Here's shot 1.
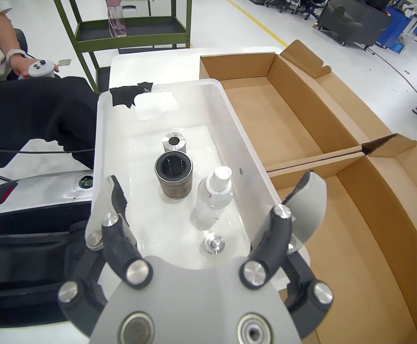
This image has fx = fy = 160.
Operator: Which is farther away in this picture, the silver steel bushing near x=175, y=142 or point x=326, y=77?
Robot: point x=326, y=77
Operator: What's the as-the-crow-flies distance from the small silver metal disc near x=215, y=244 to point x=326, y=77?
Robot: about 61 cm
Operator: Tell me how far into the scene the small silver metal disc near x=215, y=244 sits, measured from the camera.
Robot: about 23 cm
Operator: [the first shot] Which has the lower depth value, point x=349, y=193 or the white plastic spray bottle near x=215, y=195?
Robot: the white plastic spray bottle near x=215, y=195
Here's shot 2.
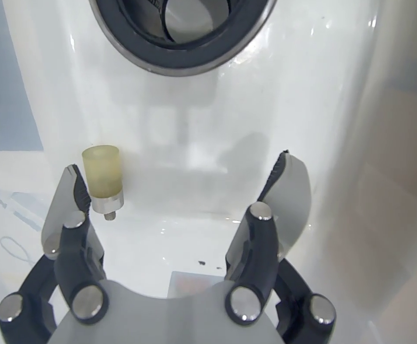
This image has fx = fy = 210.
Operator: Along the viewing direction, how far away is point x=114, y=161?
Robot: about 14 cm
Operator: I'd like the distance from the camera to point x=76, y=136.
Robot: about 14 cm
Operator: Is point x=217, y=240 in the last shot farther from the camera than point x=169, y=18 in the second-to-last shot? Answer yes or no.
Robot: no
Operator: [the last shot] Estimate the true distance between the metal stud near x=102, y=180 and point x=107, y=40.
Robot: about 9 cm
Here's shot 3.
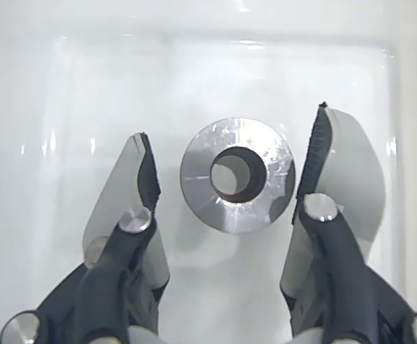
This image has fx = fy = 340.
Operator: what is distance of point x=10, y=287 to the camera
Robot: about 16 cm
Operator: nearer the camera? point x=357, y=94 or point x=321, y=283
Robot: point x=321, y=283
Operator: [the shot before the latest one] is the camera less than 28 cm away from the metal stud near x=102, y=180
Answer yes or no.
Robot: yes
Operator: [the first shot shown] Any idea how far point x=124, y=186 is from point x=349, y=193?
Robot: about 41 cm
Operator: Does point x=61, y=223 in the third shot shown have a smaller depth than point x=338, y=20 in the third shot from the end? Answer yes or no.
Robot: yes
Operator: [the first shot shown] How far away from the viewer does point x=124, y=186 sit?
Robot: about 26 cm
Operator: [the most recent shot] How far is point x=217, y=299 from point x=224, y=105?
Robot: about 9 cm
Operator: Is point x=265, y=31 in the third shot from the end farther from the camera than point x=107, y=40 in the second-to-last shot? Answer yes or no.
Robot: yes
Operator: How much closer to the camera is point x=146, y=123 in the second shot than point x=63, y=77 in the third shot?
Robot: 3 cm
